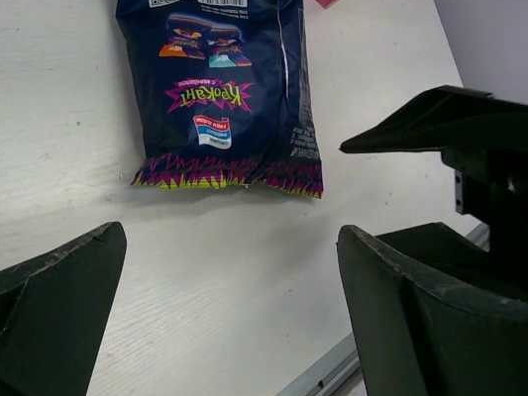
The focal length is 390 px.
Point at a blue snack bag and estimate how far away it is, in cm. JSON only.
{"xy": [209, 17], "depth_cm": 27.7}
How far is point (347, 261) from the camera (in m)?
0.14
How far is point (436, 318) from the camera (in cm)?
7.2
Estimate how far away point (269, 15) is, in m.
0.29
